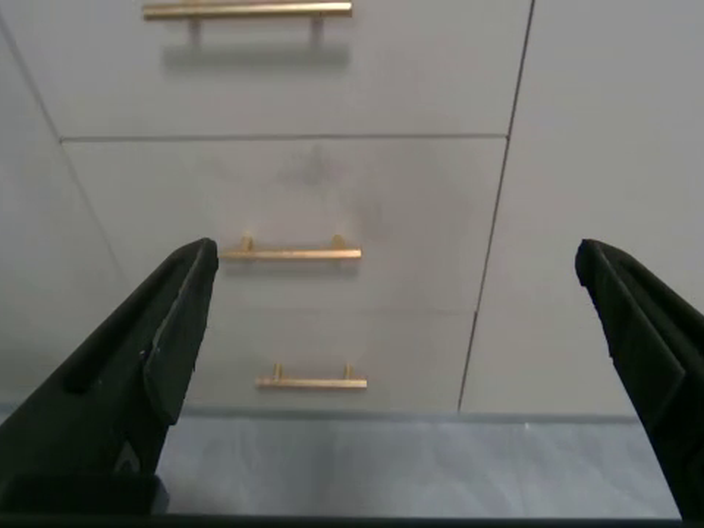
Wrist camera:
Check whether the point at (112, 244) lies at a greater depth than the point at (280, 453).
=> no
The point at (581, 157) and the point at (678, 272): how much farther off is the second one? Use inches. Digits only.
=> 3.5
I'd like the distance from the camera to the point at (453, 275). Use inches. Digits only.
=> 20.9
